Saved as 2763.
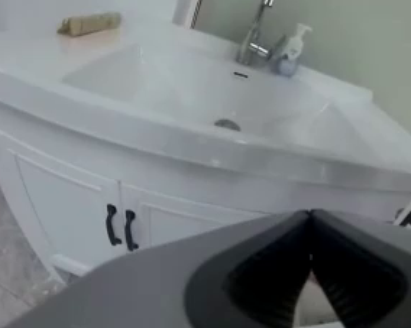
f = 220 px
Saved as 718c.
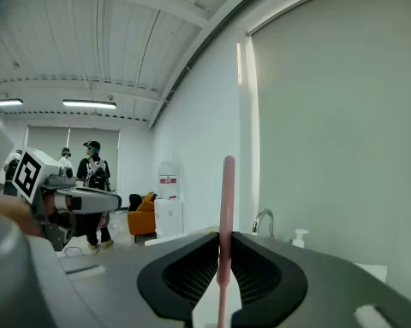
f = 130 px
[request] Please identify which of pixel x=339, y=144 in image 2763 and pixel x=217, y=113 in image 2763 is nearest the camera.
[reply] pixel x=339, y=144 in image 2763
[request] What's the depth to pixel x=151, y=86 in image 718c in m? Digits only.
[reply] 2.452
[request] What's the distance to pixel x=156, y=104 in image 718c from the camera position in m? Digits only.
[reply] 3.217
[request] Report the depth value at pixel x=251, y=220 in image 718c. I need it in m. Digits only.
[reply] 0.796
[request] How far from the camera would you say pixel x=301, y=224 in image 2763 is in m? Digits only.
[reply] 0.097
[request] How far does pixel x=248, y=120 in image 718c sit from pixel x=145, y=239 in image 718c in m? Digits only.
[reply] 2.490
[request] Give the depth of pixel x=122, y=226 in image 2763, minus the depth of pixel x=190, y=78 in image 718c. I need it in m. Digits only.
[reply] -1.216
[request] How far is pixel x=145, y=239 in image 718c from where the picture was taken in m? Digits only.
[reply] 2.069
